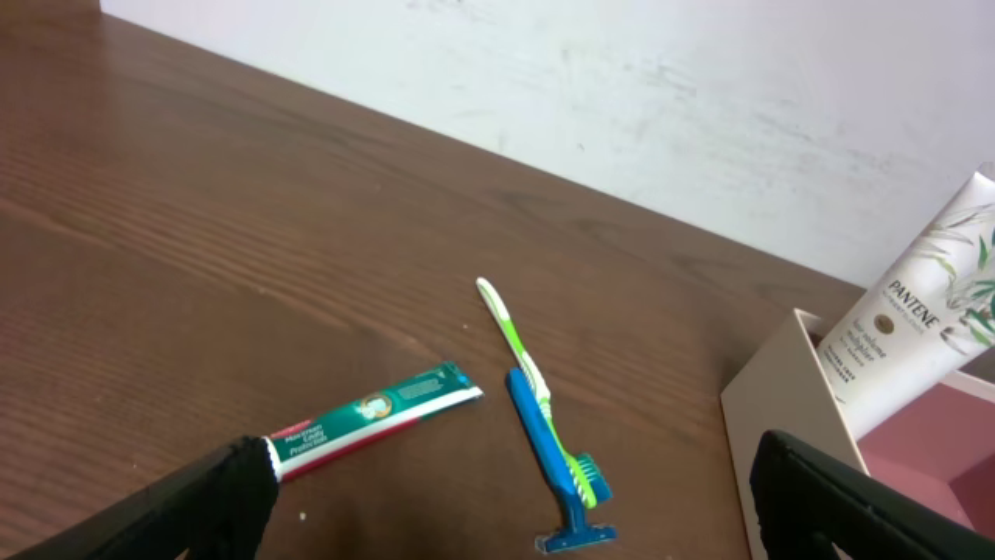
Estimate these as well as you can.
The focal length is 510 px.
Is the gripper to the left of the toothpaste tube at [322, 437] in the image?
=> No
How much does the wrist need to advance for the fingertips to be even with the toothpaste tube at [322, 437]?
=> About 109mm
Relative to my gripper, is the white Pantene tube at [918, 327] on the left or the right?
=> Right
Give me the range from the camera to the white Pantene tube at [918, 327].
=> About 249mm
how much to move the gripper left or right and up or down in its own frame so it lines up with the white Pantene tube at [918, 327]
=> Right: 207mm, down: 58mm
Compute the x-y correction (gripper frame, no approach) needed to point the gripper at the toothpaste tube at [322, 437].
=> Left: 84mm, down: 97mm
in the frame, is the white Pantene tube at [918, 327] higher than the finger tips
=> Yes
